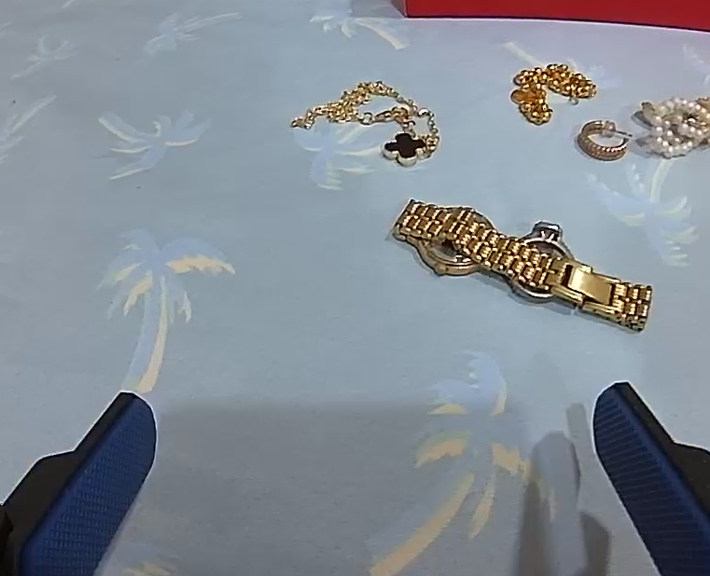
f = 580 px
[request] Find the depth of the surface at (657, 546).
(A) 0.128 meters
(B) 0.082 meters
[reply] B
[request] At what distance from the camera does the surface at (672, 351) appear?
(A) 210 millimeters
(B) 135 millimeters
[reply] B
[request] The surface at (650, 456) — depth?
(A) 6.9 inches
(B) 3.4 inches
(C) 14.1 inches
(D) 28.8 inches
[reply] B
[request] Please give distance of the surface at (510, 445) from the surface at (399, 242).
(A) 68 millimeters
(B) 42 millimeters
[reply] A
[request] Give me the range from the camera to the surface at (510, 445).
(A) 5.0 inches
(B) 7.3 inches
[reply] A
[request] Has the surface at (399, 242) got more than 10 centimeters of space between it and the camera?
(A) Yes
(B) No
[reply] A
